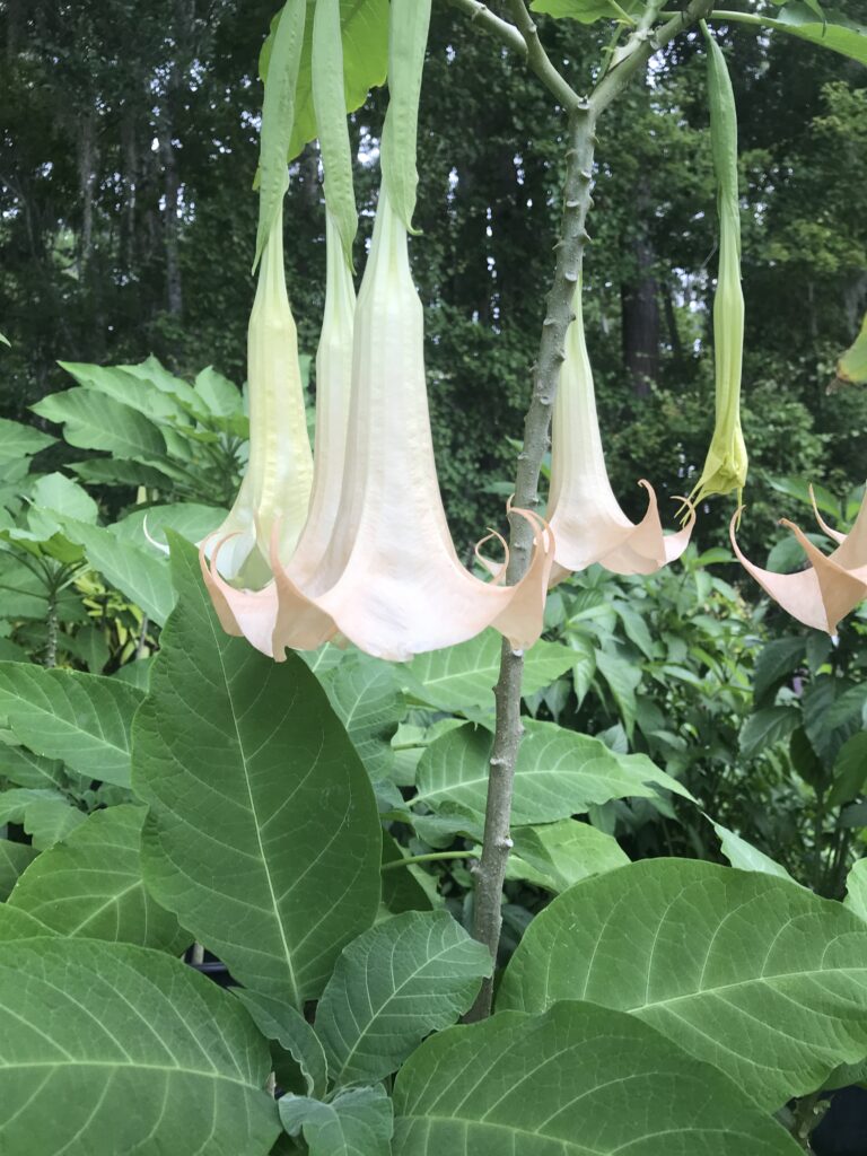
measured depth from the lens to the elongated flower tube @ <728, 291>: 71 cm
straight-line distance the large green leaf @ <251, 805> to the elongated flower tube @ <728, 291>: 36 cm
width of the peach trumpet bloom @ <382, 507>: 14 cm
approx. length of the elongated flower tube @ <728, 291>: 24 cm
